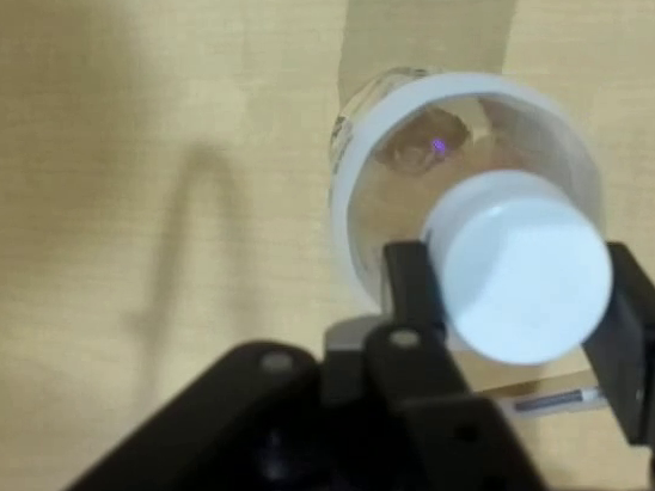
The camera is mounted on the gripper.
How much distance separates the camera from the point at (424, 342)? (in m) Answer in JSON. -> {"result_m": 0.127}
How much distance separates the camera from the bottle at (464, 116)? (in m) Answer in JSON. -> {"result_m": 0.202}
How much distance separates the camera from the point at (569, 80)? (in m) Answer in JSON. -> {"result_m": 0.376}
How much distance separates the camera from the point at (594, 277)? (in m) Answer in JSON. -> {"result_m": 0.152}
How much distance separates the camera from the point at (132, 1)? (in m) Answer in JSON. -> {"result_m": 0.363}
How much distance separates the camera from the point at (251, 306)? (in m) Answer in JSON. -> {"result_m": 0.393}
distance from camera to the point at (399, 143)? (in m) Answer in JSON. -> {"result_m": 0.201}
